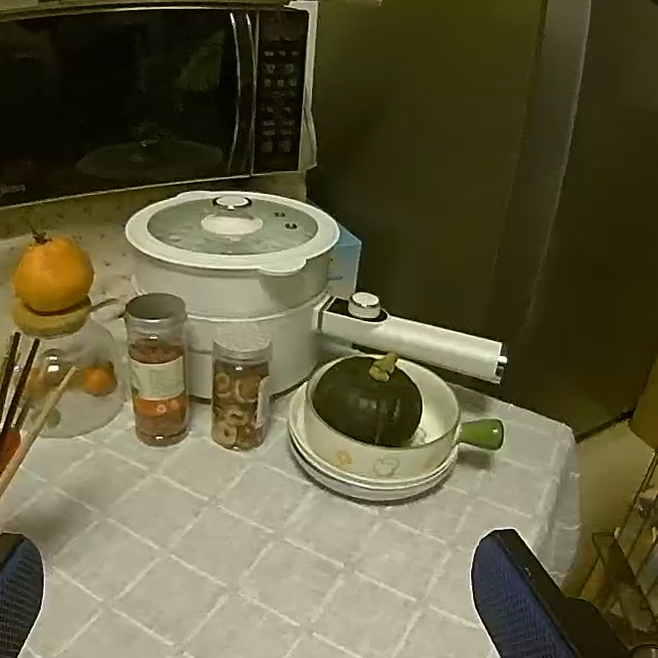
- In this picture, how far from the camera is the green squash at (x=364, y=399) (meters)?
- I'd say 0.540 meters.
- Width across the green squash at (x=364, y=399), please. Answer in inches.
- Close to 4.0 inches.
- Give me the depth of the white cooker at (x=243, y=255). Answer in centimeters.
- I'd say 58.8 centimeters.
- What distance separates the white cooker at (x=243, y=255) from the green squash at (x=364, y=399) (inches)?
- They're about 7.1 inches apart.
